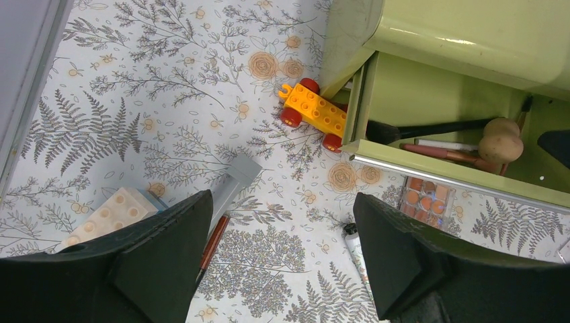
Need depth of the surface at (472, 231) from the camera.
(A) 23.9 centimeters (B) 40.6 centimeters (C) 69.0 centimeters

B

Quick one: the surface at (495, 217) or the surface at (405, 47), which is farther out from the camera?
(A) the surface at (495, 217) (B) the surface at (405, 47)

A

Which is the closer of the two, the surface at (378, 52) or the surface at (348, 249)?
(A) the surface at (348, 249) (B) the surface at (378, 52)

B

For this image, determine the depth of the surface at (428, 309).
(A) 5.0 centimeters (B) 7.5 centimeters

B

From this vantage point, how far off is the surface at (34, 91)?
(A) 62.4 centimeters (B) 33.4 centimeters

B

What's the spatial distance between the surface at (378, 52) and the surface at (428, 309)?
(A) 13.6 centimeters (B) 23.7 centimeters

B

